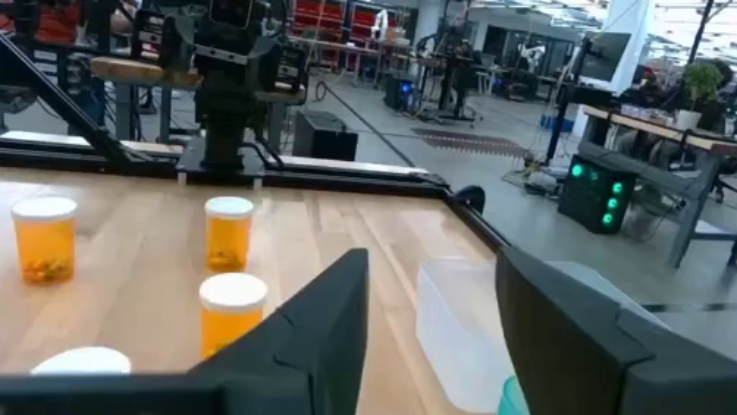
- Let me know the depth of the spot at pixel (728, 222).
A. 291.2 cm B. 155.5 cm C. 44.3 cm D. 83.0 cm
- A.
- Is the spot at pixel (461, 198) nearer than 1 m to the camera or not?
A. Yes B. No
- A.
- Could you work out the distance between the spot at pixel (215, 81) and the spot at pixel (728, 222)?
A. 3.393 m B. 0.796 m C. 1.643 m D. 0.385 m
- A.
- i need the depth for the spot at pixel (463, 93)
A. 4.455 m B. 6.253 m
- A.
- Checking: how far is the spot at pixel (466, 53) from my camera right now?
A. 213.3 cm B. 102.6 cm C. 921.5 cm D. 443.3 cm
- D.
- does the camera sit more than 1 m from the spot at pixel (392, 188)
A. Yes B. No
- B.
